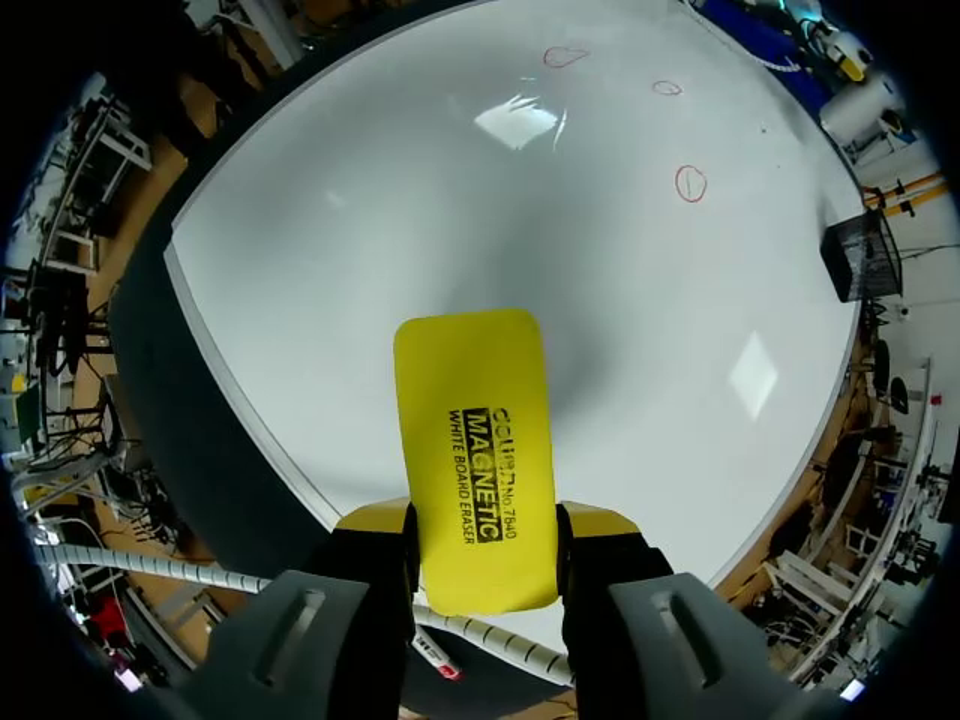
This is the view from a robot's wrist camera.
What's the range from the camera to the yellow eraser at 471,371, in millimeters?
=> 98 millimeters
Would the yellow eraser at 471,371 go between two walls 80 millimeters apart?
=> yes
